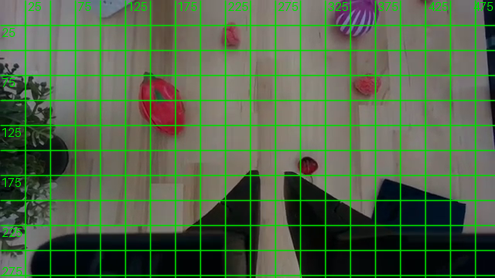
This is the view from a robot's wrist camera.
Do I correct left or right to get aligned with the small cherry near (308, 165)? It's right for the small cherry near (308, 165).
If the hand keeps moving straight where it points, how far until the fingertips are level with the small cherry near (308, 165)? 18.5 cm ahead.
